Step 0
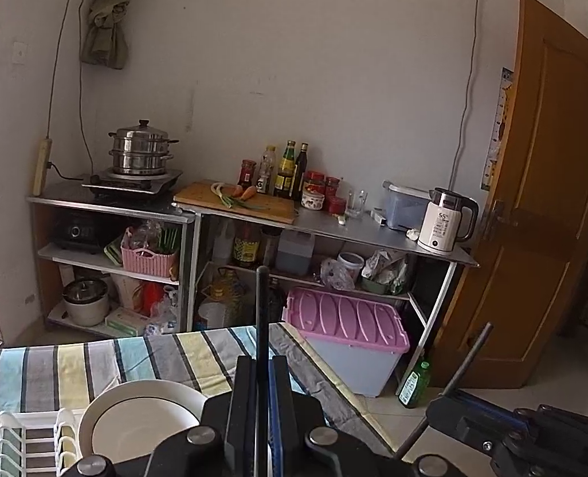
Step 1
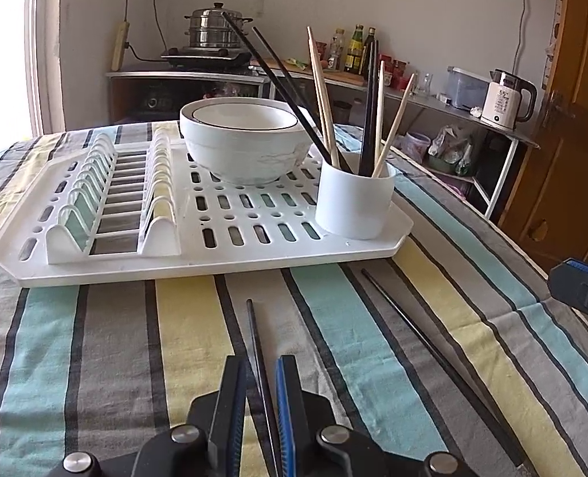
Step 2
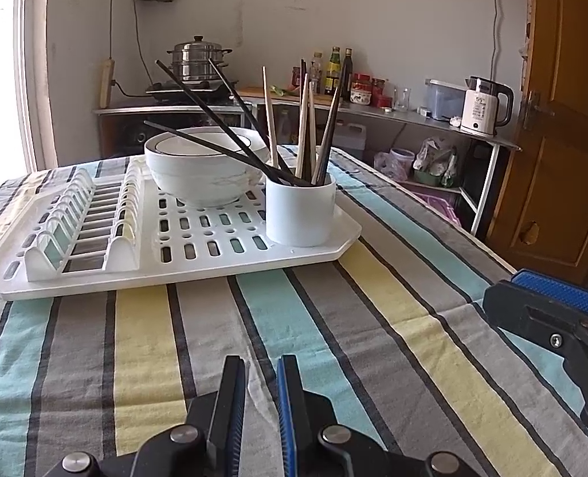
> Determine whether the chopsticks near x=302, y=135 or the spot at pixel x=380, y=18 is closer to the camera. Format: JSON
{"estimate": "chopsticks near x=302, y=135"}
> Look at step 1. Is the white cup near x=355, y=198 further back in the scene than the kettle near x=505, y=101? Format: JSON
{"estimate": false}
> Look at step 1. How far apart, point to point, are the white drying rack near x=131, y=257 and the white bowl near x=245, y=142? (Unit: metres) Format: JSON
{"estimate_m": 0.15}
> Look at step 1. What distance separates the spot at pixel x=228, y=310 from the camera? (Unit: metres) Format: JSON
{"estimate_m": 0.23}
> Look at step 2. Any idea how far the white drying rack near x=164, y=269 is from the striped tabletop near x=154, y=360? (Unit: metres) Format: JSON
{"estimate_m": 0.10}
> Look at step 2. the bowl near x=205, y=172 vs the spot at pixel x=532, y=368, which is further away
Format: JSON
{"estimate": "bowl near x=205, y=172"}
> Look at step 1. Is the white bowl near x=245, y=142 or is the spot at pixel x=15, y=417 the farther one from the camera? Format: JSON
{"estimate": "white bowl near x=245, y=142"}
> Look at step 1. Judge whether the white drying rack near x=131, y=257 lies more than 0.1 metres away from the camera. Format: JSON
{"estimate": true}
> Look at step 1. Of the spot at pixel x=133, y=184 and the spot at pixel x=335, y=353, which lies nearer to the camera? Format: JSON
{"estimate": "spot at pixel x=335, y=353"}
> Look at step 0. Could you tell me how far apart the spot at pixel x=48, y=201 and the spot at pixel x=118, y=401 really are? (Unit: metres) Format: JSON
{"estimate_m": 1.18}
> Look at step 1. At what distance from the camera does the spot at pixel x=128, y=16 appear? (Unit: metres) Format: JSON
{"estimate_m": 1.25}
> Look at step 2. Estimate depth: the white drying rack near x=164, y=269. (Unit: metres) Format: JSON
{"estimate_m": 0.29}
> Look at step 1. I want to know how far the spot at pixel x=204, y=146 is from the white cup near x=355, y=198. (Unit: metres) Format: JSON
{"estimate_m": 0.16}
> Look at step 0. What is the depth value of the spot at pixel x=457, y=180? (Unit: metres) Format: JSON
{"estimate_m": 1.66}
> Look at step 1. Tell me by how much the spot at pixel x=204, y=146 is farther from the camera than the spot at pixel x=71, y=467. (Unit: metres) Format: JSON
{"estimate_m": 0.28}
